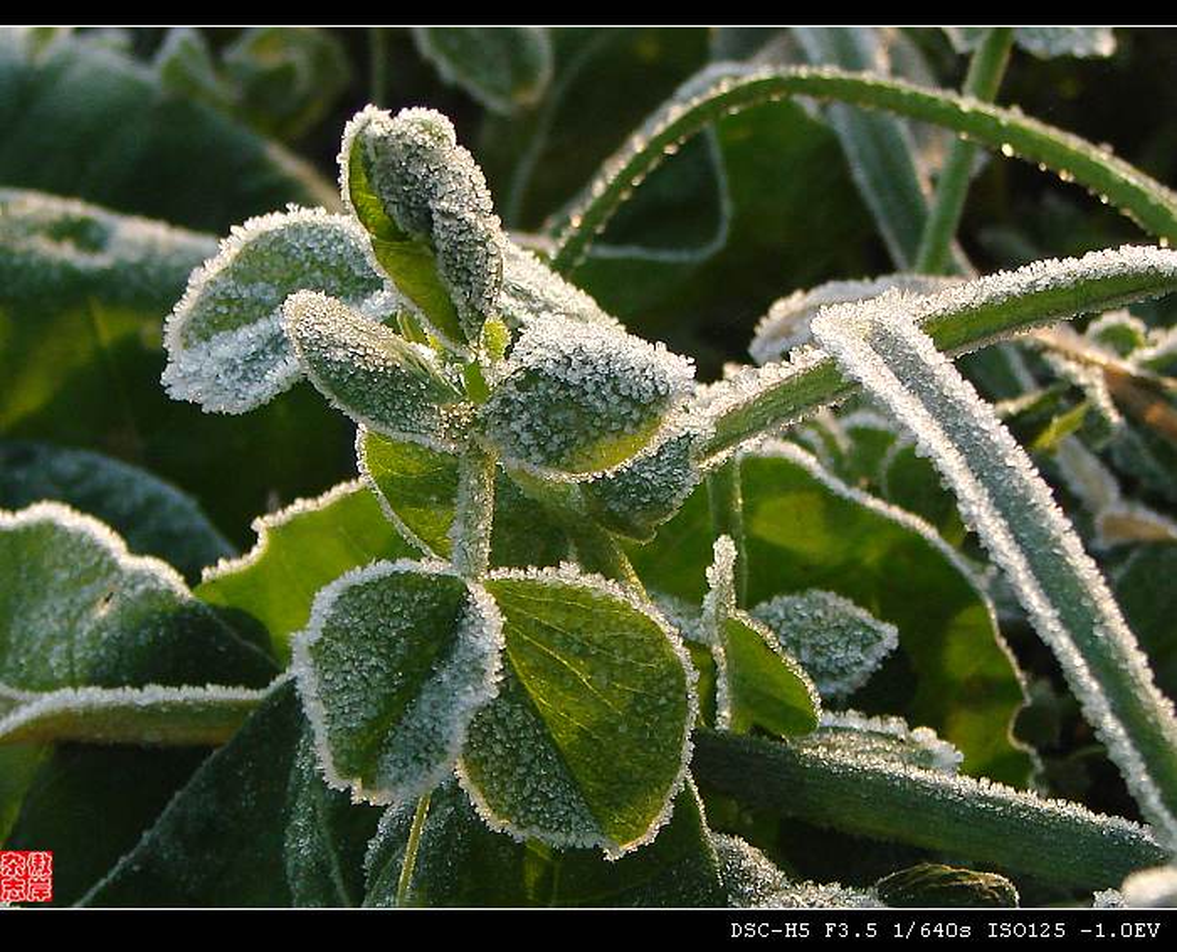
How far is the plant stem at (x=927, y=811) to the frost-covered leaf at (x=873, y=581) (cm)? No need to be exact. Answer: About 3 centimeters apart.
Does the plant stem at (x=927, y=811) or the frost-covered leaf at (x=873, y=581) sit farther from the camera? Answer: The frost-covered leaf, I'd say.
